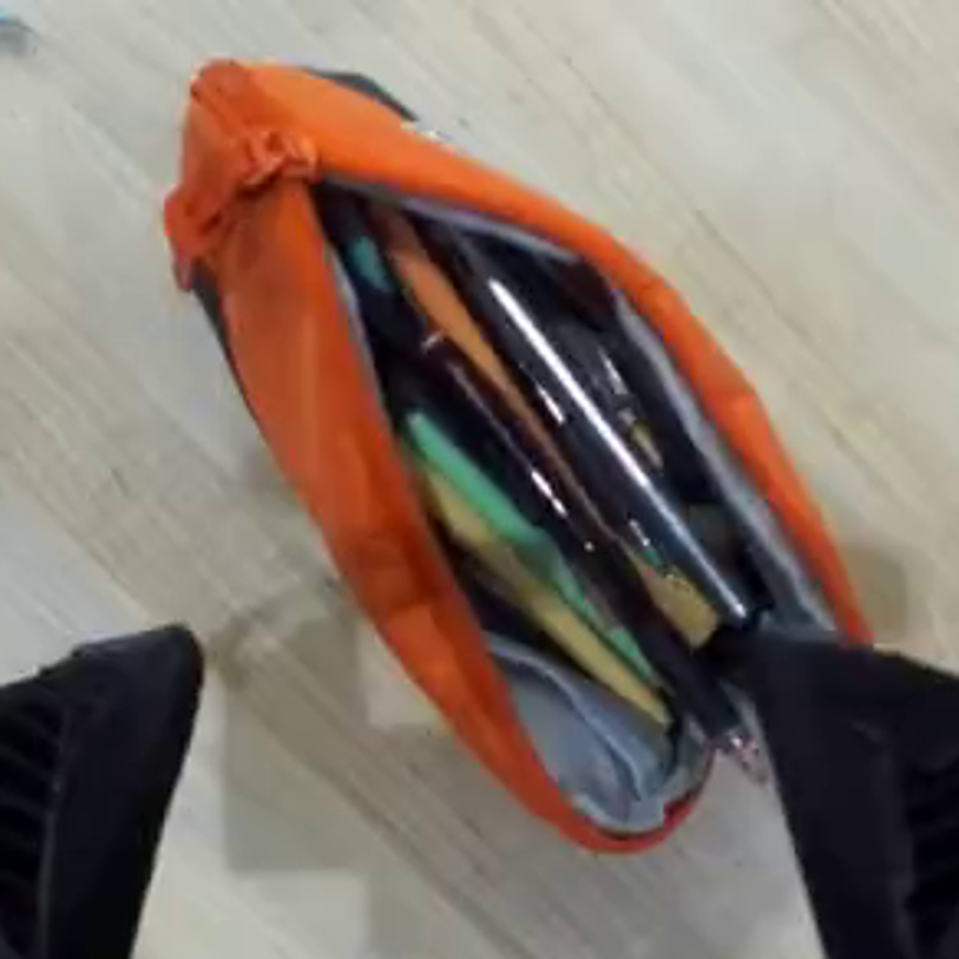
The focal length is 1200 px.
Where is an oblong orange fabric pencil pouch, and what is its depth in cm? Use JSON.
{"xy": [507, 412], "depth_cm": 32.1}
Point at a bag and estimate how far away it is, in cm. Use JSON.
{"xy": [303, 142], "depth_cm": 26.4}
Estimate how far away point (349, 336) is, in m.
0.270
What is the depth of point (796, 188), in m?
0.366
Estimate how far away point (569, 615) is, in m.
0.334
